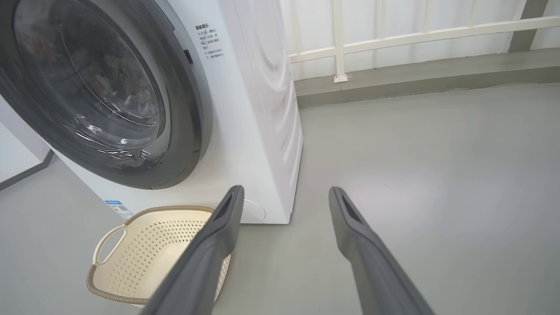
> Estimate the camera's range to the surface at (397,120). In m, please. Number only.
0.854
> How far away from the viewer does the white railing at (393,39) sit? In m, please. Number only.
0.948
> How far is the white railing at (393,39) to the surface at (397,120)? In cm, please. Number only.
39.9
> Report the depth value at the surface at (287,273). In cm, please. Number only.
47.0
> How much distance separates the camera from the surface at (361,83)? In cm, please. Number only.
103.3
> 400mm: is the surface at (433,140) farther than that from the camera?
yes
